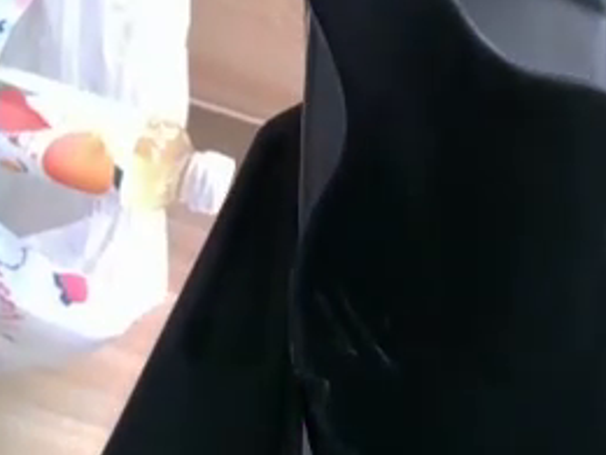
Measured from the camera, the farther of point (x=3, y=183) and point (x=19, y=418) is point (x=19, y=418).
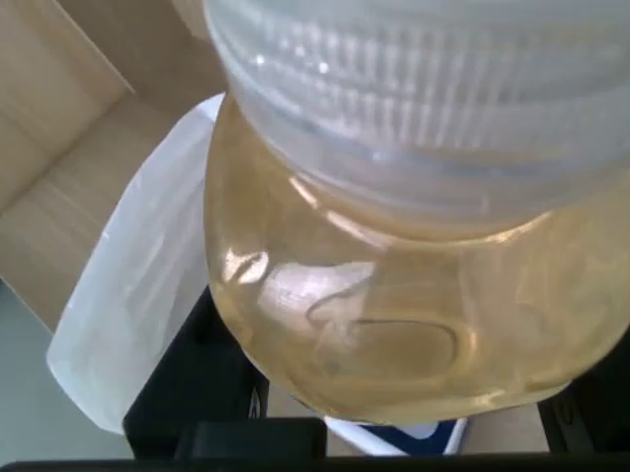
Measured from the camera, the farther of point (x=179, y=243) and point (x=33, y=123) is point (x=33, y=123).
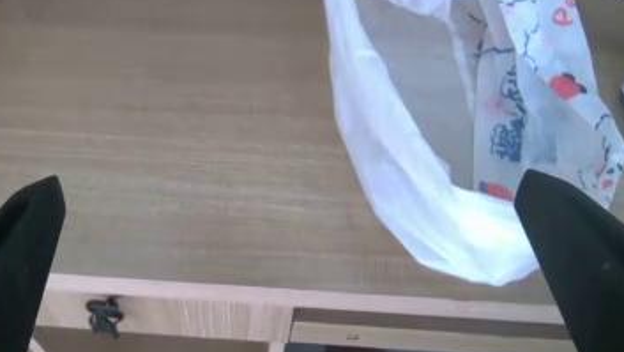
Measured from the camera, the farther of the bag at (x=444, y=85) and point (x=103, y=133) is the bag at (x=444, y=85).
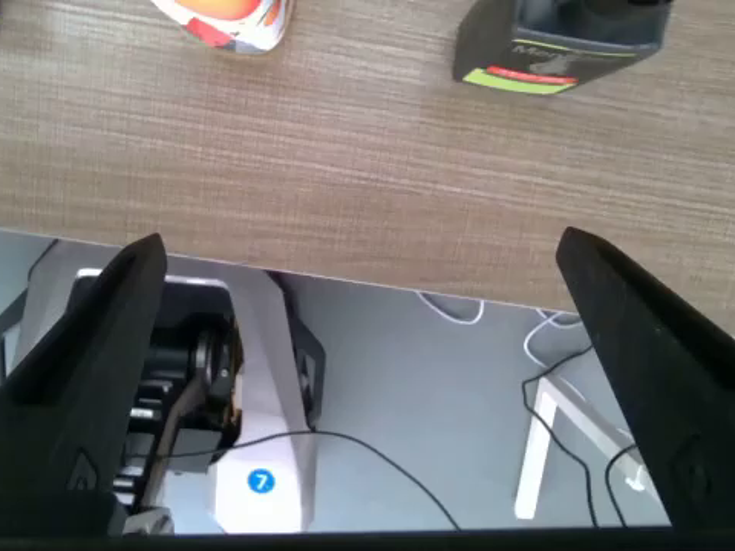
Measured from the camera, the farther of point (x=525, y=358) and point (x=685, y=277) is point (x=525, y=358).
